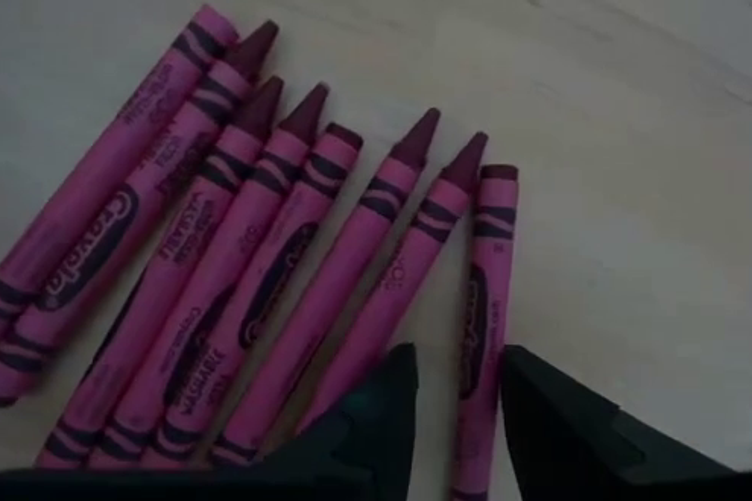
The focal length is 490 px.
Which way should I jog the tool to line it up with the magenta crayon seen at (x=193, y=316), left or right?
Left
